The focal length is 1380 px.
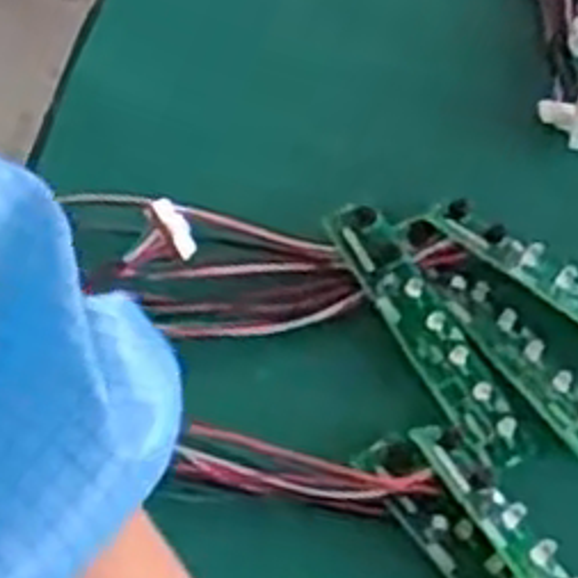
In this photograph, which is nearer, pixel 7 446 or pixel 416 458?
pixel 7 446

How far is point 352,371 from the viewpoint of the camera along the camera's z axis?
1.754ft

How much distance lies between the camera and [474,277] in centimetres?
54.9

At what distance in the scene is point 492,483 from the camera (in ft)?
1.68

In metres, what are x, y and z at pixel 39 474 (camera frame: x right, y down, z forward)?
(-0.045, 0.033, 0.252)

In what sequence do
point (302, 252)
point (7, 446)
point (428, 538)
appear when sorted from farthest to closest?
point (302, 252) > point (428, 538) > point (7, 446)

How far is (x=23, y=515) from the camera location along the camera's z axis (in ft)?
0.82

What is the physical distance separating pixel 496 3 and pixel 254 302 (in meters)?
0.20

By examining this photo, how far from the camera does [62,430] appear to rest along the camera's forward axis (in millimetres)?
254

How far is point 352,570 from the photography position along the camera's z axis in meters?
0.50

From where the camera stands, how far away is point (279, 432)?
20.38 inches

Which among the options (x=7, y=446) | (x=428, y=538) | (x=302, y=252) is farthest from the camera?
(x=302, y=252)

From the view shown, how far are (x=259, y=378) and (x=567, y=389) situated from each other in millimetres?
117

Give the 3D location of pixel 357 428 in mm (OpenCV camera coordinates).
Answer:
(25, 51, 521)

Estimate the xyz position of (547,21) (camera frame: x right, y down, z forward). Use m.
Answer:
(0.116, -0.120, 0.617)

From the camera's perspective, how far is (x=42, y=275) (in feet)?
0.90

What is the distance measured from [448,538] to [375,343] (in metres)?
0.08

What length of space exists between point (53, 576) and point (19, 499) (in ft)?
0.05

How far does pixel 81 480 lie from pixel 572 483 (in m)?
0.30

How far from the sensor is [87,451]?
0.832 ft

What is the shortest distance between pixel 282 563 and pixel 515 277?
0.14 metres
